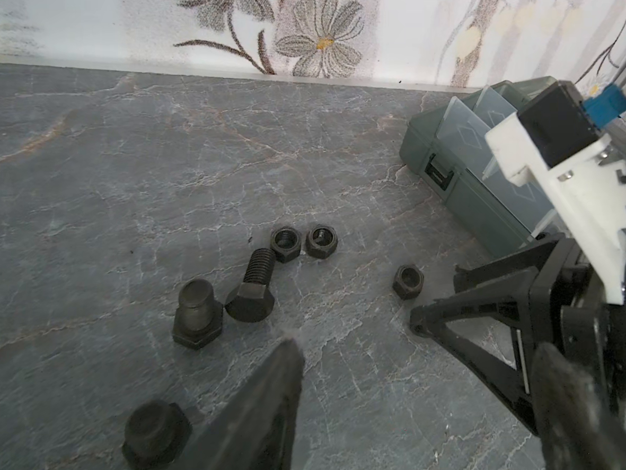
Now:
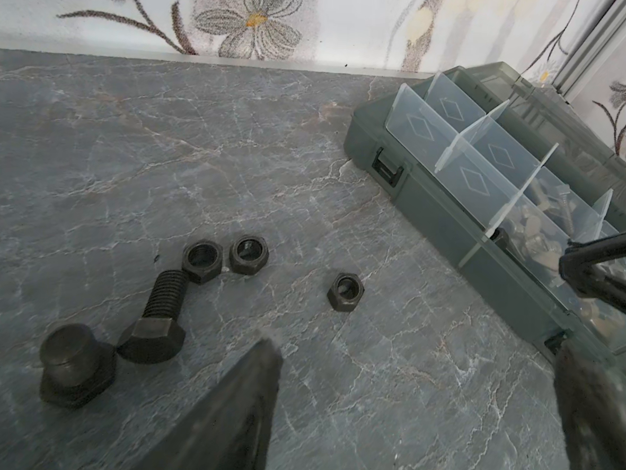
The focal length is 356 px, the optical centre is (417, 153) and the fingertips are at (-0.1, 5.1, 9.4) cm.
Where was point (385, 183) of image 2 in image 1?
[436, 187]
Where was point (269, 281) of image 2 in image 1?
[338, 265]
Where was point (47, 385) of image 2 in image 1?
[179, 327]
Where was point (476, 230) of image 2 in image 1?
[523, 232]
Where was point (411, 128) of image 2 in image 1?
[461, 138]
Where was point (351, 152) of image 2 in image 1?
[406, 158]
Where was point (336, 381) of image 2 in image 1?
[395, 355]
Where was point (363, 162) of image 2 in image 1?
[417, 167]
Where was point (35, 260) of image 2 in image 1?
[165, 235]
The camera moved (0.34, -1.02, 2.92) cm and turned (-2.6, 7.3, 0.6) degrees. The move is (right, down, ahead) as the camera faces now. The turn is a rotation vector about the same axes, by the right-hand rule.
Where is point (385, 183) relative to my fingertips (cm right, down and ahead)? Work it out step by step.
Same point in image 1: (436, 187)
Lens distortion: small, but non-square pixels can throw off triangulation
Depth by eye ~ 31.1 cm
Right of the camera ~ -2.8 cm
Down from the camera ~ 2.4 cm
From the fingertips = (right, down, depth) - fingertips = (-2.8, 2.4, 31.1) - (-0.1, 5.1, 9.4) = (-2.7, -2.7, 21.7) cm
Would closing now pinch that exact spot? no
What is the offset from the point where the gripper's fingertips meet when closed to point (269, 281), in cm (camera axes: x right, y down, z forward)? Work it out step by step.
Same point in image 1: (338, 265)
Lens distortion: small
Without the rotation = (338, 265) rotated by (2.6, -7.3, -0.6) degrees = (291, 252)
Shift in y = 252 - 281 = -29 px
Pixels from centre = 252 - 153 = 99 px
Depth = (focal length * move down - pixels from centre * move ahead) / shift = (356 * (-1.02) - 99 * 2.92) / (-29) = (-363.12 - 289.08) / (-29) = -652.2 / (-29) = 22.5 cm
Right of the camera ~ -9.4 cm
Down from the camera ~ 7.6 cm
From the fingertips = (right, down, depth) - fingertips = (-9.4, 7.6, 22.5) - (-0.1, 5.1, 9.4) = (-9.3, 2.5, 13.1) cm
Would closing now pinch that exact spot? no
